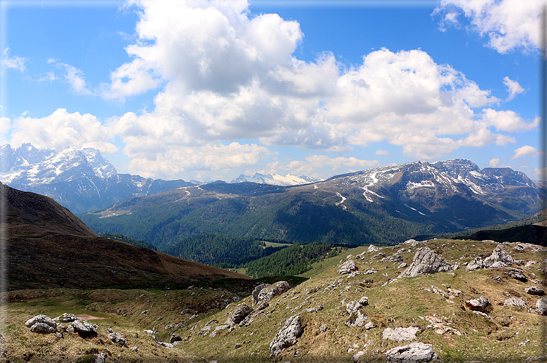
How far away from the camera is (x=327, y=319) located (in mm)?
32656

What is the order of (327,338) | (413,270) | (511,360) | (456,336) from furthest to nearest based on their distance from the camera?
(413,270)
(327,338)
(456,336)
(511,360)

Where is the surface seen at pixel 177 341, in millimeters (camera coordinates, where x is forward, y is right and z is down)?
(45844, -19002, 31690)

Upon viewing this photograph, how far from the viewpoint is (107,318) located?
196 ft

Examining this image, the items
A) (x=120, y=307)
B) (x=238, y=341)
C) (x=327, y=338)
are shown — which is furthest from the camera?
(x=120, y=307)

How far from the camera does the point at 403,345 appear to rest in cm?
2344

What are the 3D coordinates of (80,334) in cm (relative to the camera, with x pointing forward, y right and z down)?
(2636, -2192, 1739)

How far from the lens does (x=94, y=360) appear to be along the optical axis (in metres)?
22.5

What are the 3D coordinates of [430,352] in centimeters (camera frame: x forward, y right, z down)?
(2080, 1408, 1530)

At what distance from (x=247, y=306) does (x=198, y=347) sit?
12.3 m

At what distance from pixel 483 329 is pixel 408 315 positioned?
717 cm

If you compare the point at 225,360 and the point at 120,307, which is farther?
the point at 120,307

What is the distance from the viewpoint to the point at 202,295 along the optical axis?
69.2m

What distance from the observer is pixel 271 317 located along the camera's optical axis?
139 feet

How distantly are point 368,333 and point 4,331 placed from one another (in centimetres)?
3801

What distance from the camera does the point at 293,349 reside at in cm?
2916

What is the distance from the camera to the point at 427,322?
2659 cm

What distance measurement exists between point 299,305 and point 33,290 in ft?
277

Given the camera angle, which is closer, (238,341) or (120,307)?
(238,341)

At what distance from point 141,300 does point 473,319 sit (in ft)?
250

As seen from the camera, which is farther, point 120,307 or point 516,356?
point 120,307

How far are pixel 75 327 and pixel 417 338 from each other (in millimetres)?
37921

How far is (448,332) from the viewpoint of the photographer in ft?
81.7
